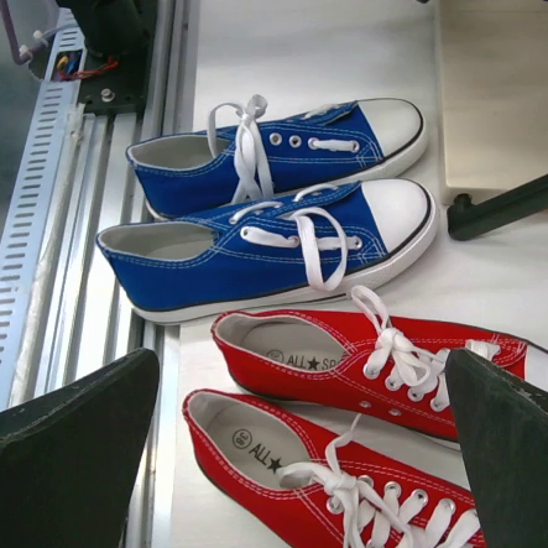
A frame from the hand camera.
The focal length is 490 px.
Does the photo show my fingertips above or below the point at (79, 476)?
above
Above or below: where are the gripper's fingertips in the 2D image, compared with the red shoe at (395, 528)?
above
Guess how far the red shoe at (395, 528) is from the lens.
26.7cm
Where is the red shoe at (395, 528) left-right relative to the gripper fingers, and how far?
right by 5.0cm
